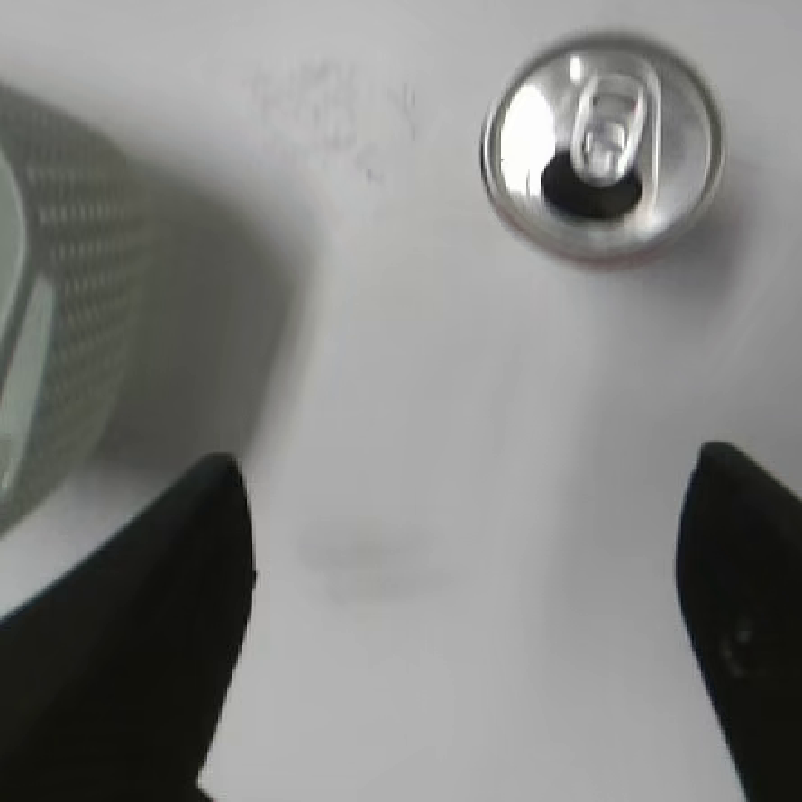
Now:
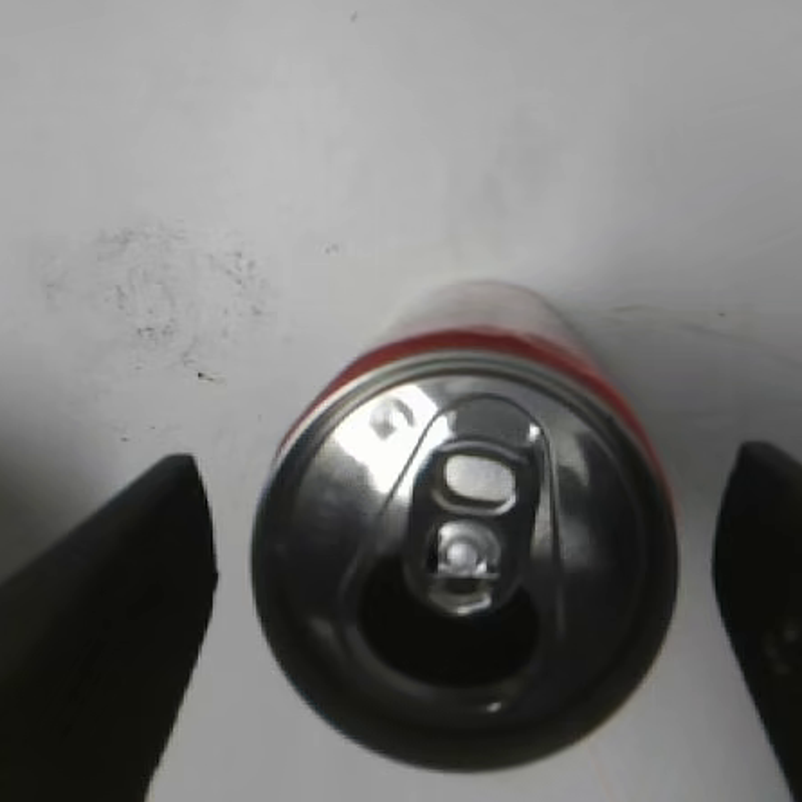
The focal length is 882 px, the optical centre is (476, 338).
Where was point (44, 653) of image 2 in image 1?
on the gripper
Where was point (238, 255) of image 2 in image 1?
[404, 89]
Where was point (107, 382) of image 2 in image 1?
[302, 177]
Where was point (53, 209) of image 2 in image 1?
[274, 47]
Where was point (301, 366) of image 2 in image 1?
[443, 173]
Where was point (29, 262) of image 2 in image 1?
[254, 84]
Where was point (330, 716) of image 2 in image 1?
[524, 235]
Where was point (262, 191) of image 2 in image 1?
[425, 41]
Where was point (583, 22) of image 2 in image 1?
out of view
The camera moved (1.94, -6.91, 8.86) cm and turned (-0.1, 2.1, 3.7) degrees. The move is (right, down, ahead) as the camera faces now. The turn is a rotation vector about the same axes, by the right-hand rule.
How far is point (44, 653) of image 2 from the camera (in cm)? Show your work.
Same point in image 1: it moves with the camera, so can't triangulate
Depth by eye ≈ 7.8 cm
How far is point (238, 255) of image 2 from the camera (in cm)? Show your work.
Same point in image 1: (404, 89)
Lens distortion: small
Corrected for the turn = (404, 89) rotated by (0.1, -2.1, -3.7) degrees = (355, 93)
Shift in y = 93 − 255 = -162 px
Pixels from centre = 93 − 338 = -245 px
Depth = (focal length × move down − pixels from centre × move ahead) ÷ shift = (882 × (-6.91) − (-245) × 8.86) ÷ (-162) = (-6094.62 − (-2170.7)) ÷ (-162) = -3923.92 ÷ (-162) = 24.2 cm
